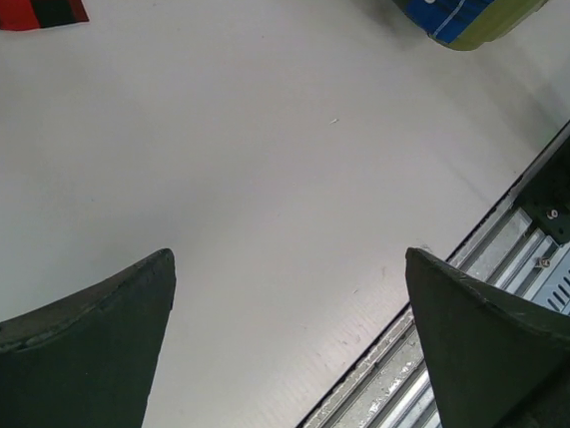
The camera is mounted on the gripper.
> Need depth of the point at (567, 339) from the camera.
63 millimetres
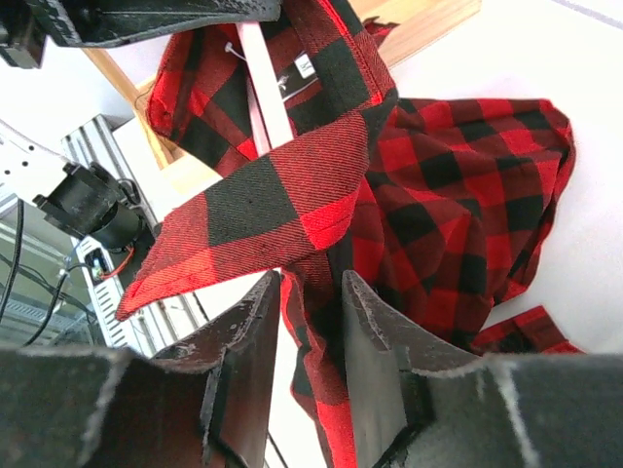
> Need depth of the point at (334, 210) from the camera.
142 millimetres
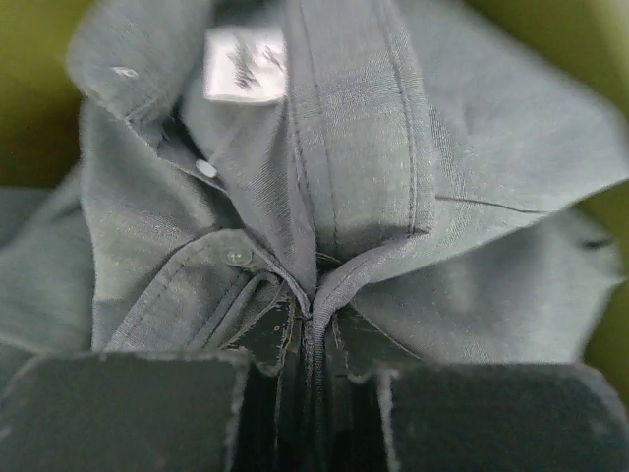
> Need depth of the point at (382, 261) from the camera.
108 millimetres
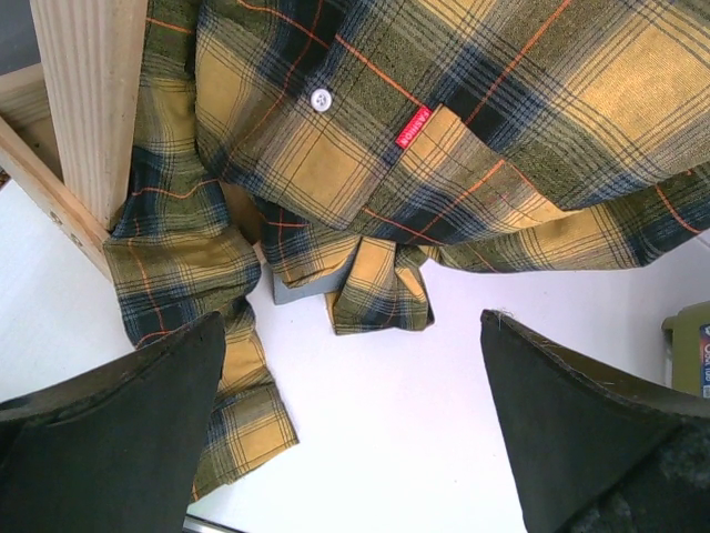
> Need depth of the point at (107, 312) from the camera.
355 millimetres
